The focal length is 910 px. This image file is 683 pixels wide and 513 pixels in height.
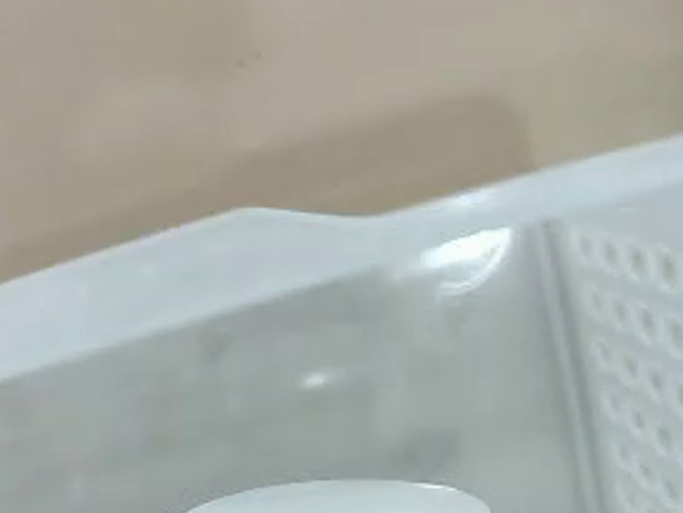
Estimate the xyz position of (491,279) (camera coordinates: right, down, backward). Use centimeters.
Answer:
(3.2, 0.4, -19.2)

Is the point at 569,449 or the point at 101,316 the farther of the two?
the point at 569,449

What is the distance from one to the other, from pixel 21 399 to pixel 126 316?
0.087 m

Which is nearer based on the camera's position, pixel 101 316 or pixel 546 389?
pixel 101 316

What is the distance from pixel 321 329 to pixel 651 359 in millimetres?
70

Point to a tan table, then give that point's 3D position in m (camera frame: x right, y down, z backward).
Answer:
[3,13], at (-0.070, -0.053, -0.180)

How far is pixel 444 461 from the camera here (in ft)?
0.655

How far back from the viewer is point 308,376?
0.638ft

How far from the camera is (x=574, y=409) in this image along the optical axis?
0.653ft

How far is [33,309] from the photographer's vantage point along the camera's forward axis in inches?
4.65

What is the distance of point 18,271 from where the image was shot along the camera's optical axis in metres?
0.188

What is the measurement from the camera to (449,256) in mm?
190

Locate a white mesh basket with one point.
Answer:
(253, 266)

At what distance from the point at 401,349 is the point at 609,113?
0.227 ft

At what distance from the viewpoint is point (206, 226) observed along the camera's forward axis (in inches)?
4.68

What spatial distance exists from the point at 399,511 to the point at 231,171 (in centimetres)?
8.5

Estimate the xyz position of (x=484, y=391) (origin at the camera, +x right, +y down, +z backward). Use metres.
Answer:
(0.032, 0.029, -0.197)

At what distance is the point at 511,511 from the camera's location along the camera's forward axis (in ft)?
0.666
